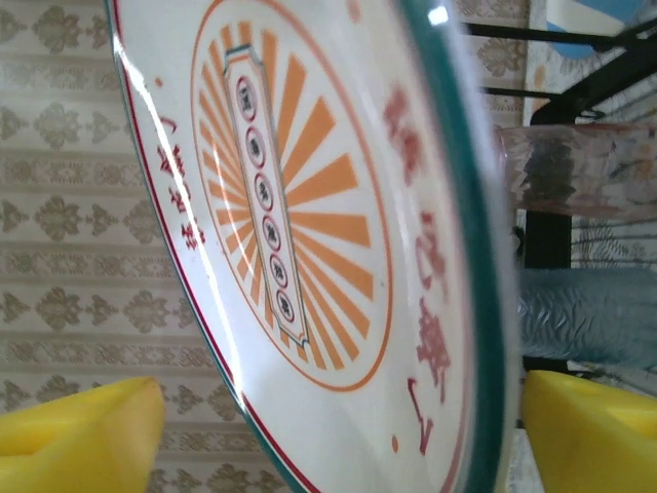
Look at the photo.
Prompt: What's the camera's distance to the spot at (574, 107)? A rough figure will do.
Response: Approximately 39 cm.

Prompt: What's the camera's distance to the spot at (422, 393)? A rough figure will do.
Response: Approximately 8 cm.

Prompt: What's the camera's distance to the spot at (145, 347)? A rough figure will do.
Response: Approximately 63 cm.

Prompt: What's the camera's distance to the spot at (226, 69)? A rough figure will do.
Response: Approximately 12 cm.

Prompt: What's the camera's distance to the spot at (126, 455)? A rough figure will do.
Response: Approximately 8 cm.

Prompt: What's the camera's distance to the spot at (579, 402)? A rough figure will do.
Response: Approximately 7 cm.

